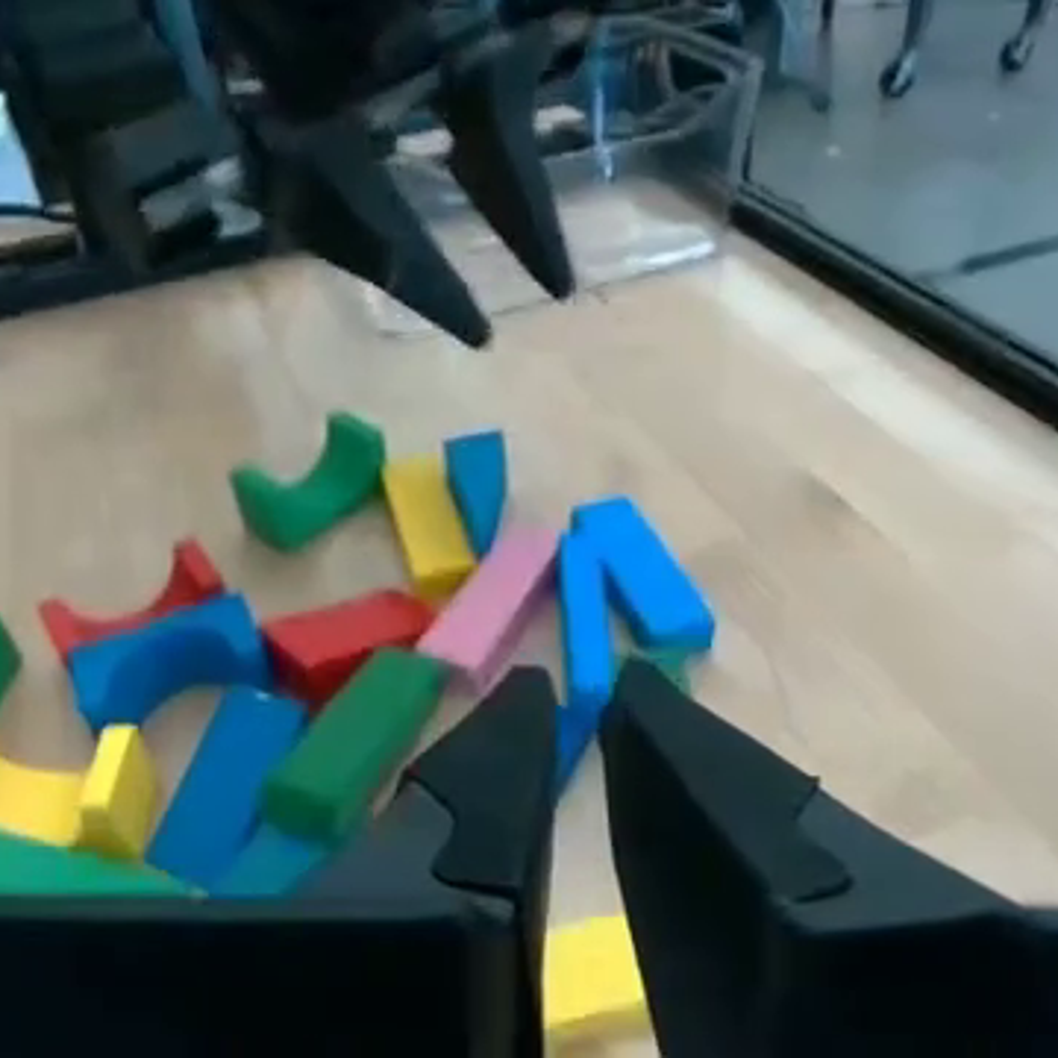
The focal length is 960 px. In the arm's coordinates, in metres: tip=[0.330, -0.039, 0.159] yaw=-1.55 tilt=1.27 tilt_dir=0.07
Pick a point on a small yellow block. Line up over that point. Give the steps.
Small yellow block: at (598, 971)
Going straight down, the gripper lands: below the image
Gap right in the image ≈ -0.006 m
Gap up in the image ≈ 0.046 m
Image right, in the arm's axes = (cos(yaw), sin(yaw)) = (cos(-1.55), sin(-1.55)) = (0.021, -1.000)
Image up, in the arm's axes = (-sin(yaw), cos(yaw)) = (1.000, 0.021)
Move = gap right × image right + gap up × image up = -0.006 × (0.021, -1.000) + 0.046 × (1.000, 0.021) = (0.046, 0.007) m
New position = tip + move = (0.330, -0.039) + (0.046, 0.007) = (0.376, -0.032) m
Length of the move = √(0.046² + 0.007²) = 0.047 m
Lined up to begin with (within 0.02 m)? 0.047 ≥ 0.02, so no
